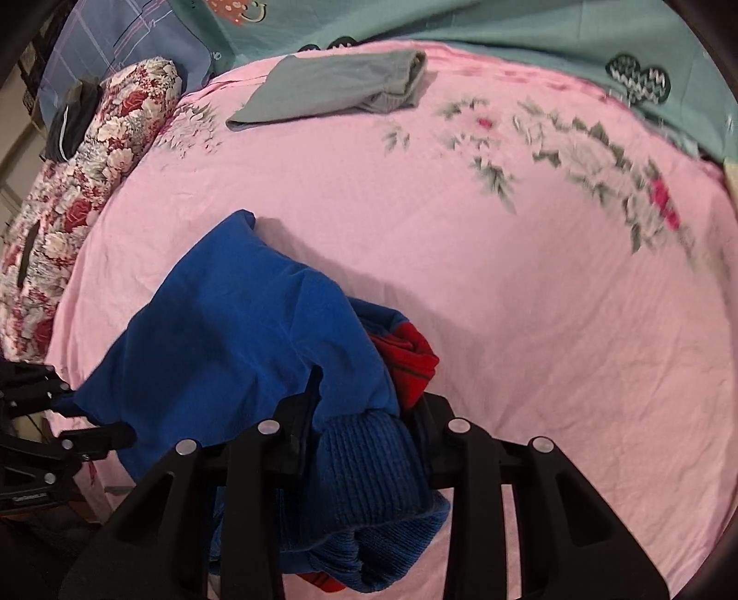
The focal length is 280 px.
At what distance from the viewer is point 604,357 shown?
0.145 m

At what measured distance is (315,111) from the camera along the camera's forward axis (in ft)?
0.935

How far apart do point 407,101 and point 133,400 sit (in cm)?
38.2

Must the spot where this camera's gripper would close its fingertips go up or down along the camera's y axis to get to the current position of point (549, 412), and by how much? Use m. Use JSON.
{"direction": "down", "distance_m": 0.035}

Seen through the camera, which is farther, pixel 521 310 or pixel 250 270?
pixel 521 310

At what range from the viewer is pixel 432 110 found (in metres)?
0.268

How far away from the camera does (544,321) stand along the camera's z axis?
0.544ft

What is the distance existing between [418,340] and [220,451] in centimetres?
8.4

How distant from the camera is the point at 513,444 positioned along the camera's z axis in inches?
2.73

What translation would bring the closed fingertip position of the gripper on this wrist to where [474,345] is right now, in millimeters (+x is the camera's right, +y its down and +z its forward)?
(69, -7, 41)

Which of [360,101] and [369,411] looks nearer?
[369,411]

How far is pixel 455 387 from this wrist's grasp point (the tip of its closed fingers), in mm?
66

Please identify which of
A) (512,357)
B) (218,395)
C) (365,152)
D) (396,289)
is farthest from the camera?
(365,152)

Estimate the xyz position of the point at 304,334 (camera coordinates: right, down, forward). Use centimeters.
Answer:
(-2.3, 1.3, 10.3)

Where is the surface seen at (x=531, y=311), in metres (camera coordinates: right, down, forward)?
(0.114, 0.008, 0.171)

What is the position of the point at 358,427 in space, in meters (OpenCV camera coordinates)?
(-0.002, 0.037, 0.077)

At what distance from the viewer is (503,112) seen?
0.249 metres

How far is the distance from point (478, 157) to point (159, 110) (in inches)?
26.93

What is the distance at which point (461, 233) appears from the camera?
0.204 metres

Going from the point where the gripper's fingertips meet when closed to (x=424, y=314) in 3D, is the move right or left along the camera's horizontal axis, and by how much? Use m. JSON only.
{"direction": "right", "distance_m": 0.038}

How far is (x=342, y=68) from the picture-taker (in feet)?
0.949

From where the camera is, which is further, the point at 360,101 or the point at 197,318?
the point at 360,101

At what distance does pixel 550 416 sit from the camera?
140 millimetres

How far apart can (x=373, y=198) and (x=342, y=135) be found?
10.9 cm

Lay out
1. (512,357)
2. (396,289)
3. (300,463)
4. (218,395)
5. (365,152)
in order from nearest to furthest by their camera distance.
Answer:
(300,463) < (218,395) < (512,357) < (396,289) < (365,152)

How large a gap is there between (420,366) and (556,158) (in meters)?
0.271

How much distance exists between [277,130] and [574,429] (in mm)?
431
